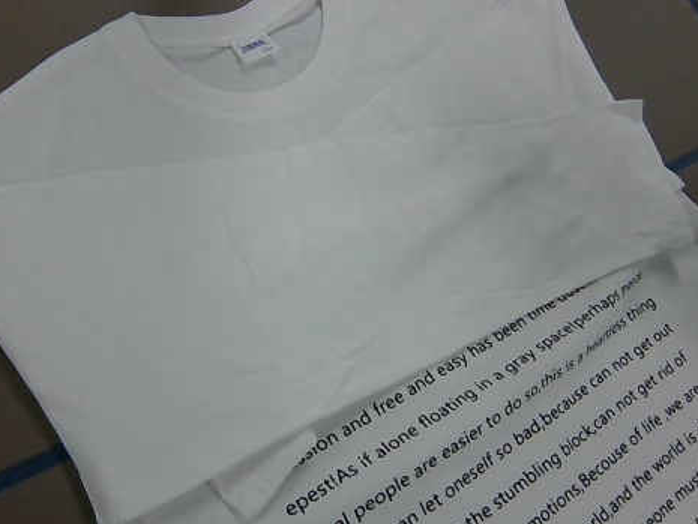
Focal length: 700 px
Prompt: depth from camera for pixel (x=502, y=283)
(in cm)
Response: 49.8

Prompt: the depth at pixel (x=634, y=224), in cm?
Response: 55.0

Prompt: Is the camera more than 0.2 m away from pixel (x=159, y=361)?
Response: yes

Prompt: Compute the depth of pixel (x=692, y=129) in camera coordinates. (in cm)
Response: 62.0

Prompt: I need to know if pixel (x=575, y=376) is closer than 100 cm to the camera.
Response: yes

